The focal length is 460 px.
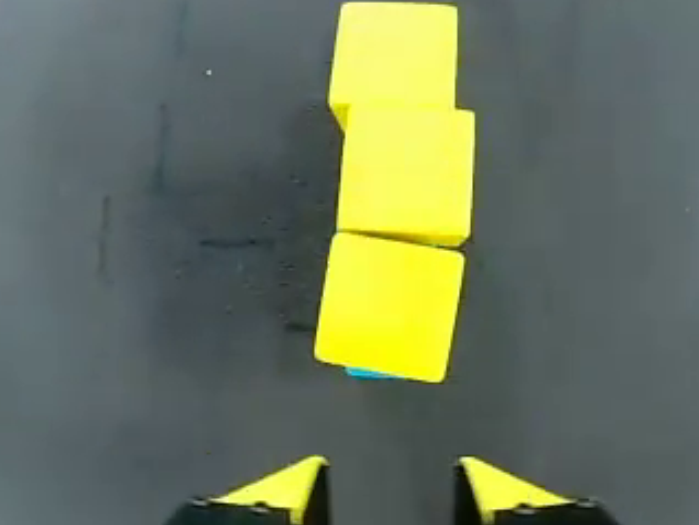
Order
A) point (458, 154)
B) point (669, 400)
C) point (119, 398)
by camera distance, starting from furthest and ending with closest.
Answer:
point (119, 398) → point (669, 400) → point (458, 154)

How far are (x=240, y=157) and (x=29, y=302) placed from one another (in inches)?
6.03

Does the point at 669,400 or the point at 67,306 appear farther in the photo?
the point at 67,306

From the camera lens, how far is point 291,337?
7.79 inches

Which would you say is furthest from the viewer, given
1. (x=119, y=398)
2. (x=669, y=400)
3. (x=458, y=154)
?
(x=119, y=398)

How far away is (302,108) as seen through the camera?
0.202m

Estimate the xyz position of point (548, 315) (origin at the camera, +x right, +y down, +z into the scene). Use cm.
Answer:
(8.4, 2.2, 18.2)

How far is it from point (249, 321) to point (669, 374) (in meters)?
0.195

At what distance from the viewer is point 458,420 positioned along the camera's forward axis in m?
0.186

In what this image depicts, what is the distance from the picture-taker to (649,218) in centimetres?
17.7

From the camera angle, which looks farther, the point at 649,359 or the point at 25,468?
the point at 25,468

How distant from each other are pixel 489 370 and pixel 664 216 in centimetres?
10.9

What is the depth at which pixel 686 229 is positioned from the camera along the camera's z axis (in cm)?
17.3

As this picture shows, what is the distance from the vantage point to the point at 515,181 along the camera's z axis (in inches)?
7.36

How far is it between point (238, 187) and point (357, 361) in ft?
0.421

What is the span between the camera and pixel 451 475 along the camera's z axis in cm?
18.5

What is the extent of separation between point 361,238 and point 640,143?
159 millimetres

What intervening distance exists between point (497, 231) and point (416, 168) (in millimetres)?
95

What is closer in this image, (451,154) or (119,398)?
(451,154)

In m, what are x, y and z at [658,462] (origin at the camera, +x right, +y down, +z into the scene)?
(0.146, 0.094, 0.169)

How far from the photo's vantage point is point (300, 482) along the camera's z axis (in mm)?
96

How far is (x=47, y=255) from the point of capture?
8.69 inches

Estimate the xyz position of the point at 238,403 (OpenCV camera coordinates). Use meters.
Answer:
(-0.051, 0.063, 0.200)
